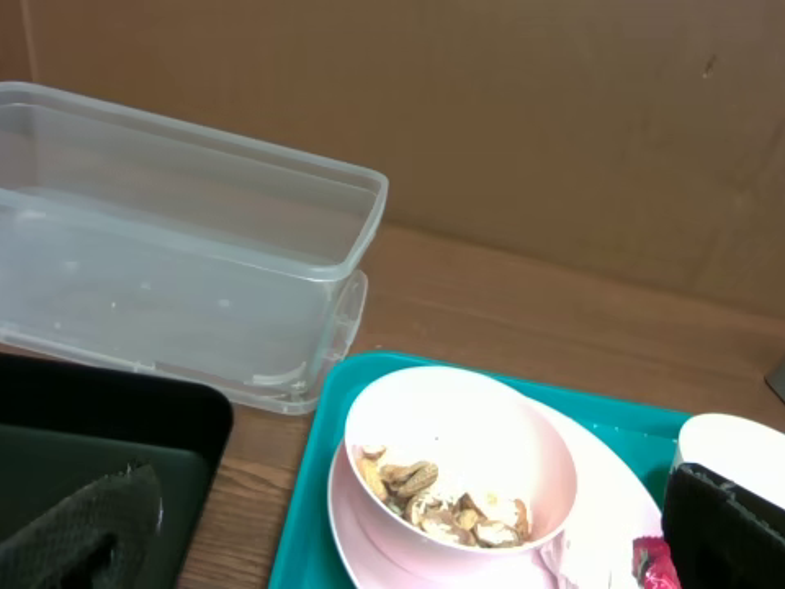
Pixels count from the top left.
The gripper's remaining advance to be level with the white bowl at [741, 449] is 19.8cm.
Taken left-right from the claw, the white bowl at [741, 449] is located 21.7cm to the right.
